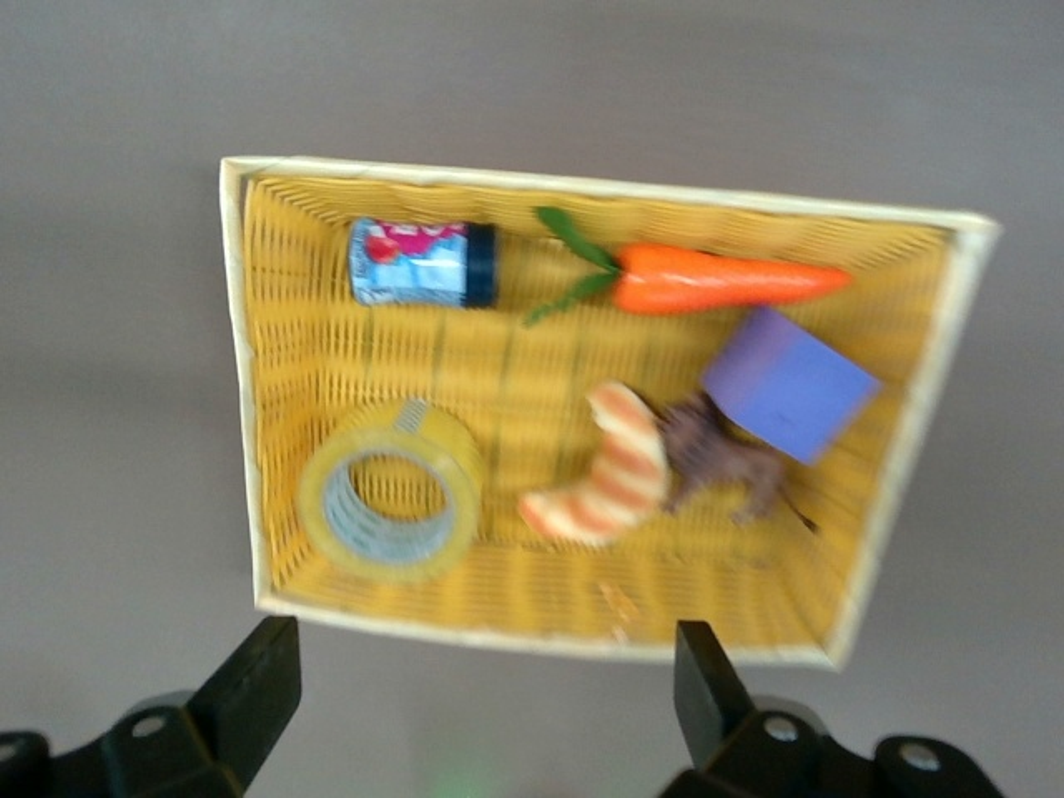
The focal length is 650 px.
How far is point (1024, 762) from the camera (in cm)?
53.3
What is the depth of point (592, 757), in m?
0.528
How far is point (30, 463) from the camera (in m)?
0.441
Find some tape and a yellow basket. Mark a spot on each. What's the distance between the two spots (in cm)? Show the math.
Tape: at (371, 544), depth ≈ 42.1 cm
Yellow basket: at (782, 591), depth ≈ 44.7 cm
Offset across the image ≈ 28.2 cm
Depth offset = 44.7 - 42.1 = 2.6 cm
Total distance = sqrt(offset across the image^2 + depth offset^2) = sqrt(28.2^2 + 2.6^2) = 28.3 cm
